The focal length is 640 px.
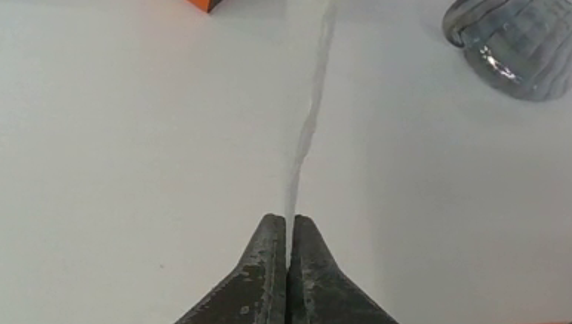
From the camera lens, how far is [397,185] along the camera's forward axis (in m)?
0.424

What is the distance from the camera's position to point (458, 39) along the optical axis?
475mm

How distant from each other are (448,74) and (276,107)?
14.7cm

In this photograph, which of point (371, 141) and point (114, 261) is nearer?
point (114, 261)

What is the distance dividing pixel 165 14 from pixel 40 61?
8.9cm

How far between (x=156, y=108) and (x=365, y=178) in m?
0.141

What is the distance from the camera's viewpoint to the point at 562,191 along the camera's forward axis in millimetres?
464

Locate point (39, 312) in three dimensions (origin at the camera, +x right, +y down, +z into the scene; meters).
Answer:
(-0.125, 0.076, 0.324)

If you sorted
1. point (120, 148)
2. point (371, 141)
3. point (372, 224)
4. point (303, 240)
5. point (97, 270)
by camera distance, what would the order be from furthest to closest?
point (371, 141) → point (372, 224) → point (120, 148) → point (97, 270) → point (303, 240)

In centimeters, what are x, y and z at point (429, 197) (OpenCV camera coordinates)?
(9.6, 2.4, 42.8)

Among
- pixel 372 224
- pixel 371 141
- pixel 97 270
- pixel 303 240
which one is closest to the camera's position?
pixel 303 240

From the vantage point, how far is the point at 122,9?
0.425 meters

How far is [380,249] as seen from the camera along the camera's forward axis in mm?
398

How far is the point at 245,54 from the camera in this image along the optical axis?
0.438 m

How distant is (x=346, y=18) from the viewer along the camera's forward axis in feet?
1.578

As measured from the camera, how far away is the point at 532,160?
0.471 m

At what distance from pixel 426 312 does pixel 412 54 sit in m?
0.200

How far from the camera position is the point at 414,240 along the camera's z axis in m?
0.408

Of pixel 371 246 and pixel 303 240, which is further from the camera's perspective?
pixel 371 246

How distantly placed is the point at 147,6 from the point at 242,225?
167 mm

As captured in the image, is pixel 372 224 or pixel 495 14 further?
pixel 495 14

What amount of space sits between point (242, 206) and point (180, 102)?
79mm

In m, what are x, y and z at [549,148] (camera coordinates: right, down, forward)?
(0.200, -0.010, 0.481)
